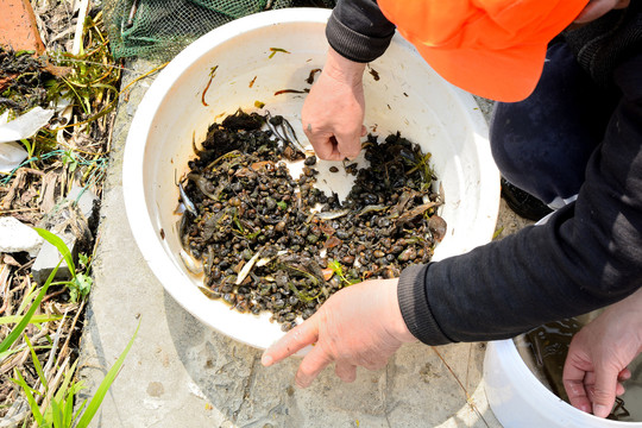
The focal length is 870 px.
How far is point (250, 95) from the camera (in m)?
1.369
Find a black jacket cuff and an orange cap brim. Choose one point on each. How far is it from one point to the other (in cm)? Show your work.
Black jacket cuff: pixel (419, 306), depth ≈ 99.2 cm
Orange cap brim: pixel (490, 70), depth ≈ 89.8 cm
Difference in the image plane ≈ 26.2 cm
Depth difference = 99.2 - 89.8 = 9.4 cm
Total distance = √(difference in the image plane² + depth difference²) = √(26.2² + 9.4²) = 27.8 cm
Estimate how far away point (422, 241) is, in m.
1.256
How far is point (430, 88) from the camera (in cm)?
124.6
